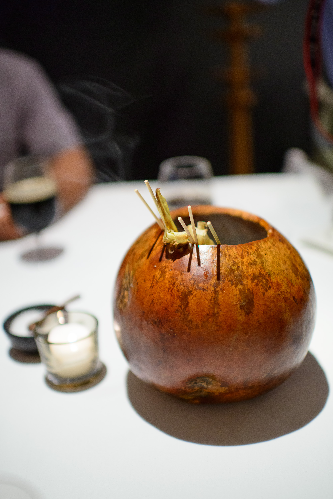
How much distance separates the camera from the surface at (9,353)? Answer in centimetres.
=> ~76.2 centimetres
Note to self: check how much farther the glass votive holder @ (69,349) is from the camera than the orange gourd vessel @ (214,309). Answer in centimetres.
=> ~10.3 centimetres
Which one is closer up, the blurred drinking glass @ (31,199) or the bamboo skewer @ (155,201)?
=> the bamboo skewer
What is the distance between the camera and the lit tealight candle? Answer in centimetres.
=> ~69.2 centimetres
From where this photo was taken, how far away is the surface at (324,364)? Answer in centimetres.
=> ~70.6 centimetres
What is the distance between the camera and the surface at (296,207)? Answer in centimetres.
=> ~112.5 centimetres
